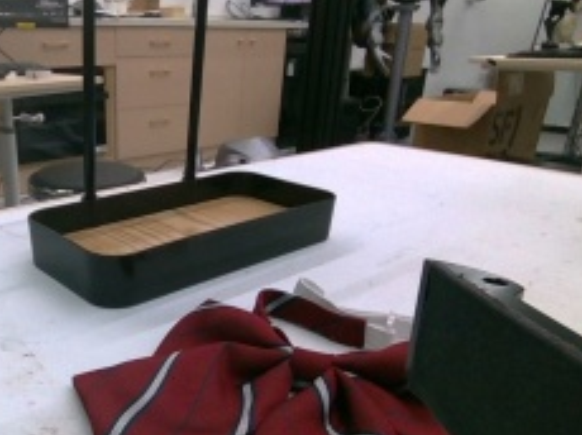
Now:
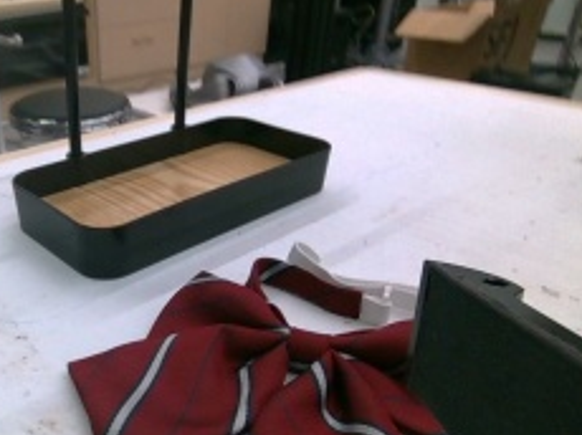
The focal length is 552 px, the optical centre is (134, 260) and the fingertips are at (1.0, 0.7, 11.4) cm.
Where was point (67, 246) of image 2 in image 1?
[77, 276]
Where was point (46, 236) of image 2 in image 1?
[58, 269]
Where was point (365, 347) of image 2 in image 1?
[368, 366]
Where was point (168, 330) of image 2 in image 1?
[173, 348]
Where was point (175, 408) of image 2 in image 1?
[177, 416]
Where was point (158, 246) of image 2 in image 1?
[166, 280]
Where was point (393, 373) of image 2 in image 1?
[397, 392]
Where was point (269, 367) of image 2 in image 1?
[272, 383]
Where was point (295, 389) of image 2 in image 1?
[298, 402]
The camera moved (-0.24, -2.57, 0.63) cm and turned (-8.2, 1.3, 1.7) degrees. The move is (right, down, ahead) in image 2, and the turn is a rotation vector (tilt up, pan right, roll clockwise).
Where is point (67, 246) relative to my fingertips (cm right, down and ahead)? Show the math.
In image 1: (77, 276)
Lens distortion: small
With the camera's turn undone = (77, 276) rotated by (8.2, -1.3, -1.7) degrees = (63, 199)
Shift in y = 199 - 246 = -47 px
Pixels from centre = 199 - 260 = -61 px
Depth = (focal length * move down - pixels from centre * move ahead) / shift = (552 * (-2.57) - (-61) * 0.63) / (-47) = (-1418.64 - (-38.43)) / (-47) = -1380.21 / (-47) = 29.4 cm
Right of the camera = (x - centre x) * depth / focal length = (67 - 134) * 29.4 / 552 = -3.6 cm
Down from the camera = (y - centre y) * depth / focal length = (246 - 260) * 29.4 / 552 = -0.7 cm
From the fingertips = (right, down, depth) - fingertips = (-3.6, -0.7, 29.4) - (1.0, 0.7, 11.4) = (-4.6, -1.4, 18.0) cm
Between the fingers? no
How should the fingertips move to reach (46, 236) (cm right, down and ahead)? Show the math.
In image 1: (58, 269)
Lens distortion: small
With the camera's turn undone = (58, 269) rotated by (8.2, -1.3, -1.7) degrees = (44, 192)
Shift in y = 192 - 236 = -44 px
Pixels from centre = 192 - 260 = -68 px
Depth = (focal length * move down - pixels from centre * move ahead) / shift = (552 * (-2.57) - (-68) * 0.63) / (-44) = (-1418.64 - (-42.84)) / (-44) = -1375.8 / (-44) = 31.3 cm
Right of the camera = (x - centre x) * depth / focal length = (46 - 134) * 31.3 / 552 = -5.0 cm
Down from the camera = (y - centre y) * depth / focal length = (236 - 260) * 31.3 / 552 = -1.4 cm
From the fingertips = (right, down, depth) - fingertips = (-5.0, -1.4, 31.3) - (1.0, 0.7, 11.4) = (-6.0, -2.1, 19.9) cm
Between the fingers? no
